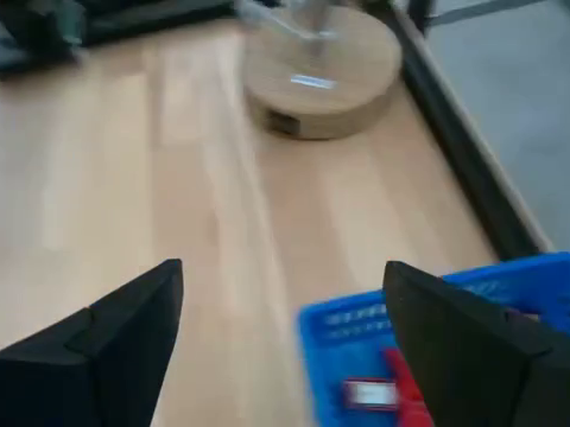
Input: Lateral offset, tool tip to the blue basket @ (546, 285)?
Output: 0.156 metres right
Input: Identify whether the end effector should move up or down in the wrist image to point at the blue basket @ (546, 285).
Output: down
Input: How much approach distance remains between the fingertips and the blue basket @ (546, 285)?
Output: 0.092 metres
